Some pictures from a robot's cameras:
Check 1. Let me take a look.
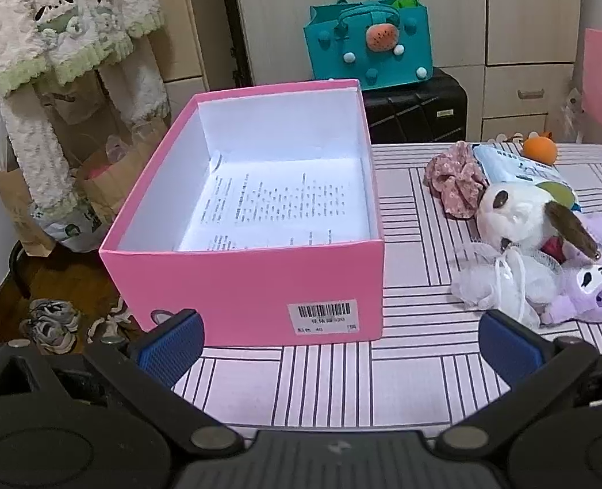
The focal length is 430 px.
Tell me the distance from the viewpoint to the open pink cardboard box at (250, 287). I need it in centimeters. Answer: ~29.8 cm.
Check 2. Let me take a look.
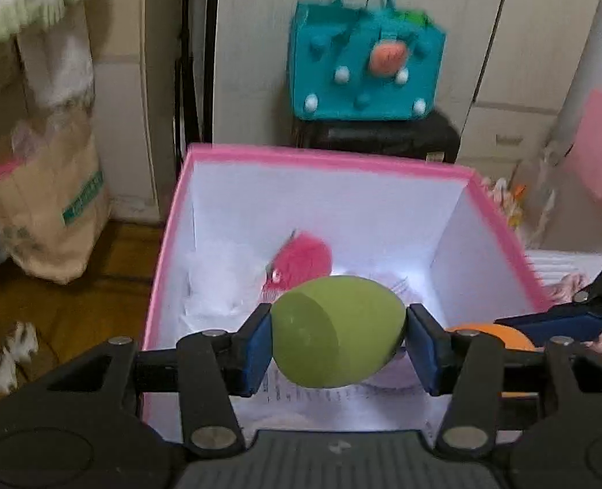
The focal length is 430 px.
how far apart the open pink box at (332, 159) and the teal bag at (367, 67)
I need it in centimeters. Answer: ~55.7 cm.
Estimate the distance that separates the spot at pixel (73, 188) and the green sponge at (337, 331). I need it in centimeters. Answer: ~92.8 cm.
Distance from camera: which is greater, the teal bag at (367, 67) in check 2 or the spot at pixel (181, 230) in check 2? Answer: The teal bag at (367, 67) in check 2.
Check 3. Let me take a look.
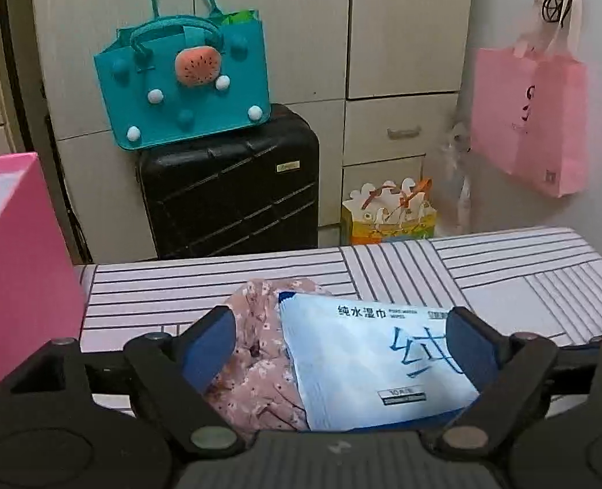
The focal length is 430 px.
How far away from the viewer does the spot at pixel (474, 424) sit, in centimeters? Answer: ~6.2 cm.
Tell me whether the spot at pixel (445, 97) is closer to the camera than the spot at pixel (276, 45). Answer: No.
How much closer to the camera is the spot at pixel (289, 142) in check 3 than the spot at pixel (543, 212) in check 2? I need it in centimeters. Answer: 36.6 cm.
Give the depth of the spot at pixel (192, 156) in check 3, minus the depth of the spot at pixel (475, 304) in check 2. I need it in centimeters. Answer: 46.5 cm.
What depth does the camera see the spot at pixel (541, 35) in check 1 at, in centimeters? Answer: ~106.6 cm.
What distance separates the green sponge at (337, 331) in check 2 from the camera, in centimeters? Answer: ~12.7 cm.
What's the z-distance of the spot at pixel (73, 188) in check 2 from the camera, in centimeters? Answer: ~87.4 cm.
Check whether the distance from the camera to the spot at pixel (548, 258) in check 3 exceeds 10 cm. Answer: Yes.
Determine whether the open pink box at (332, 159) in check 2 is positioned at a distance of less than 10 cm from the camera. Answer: No.
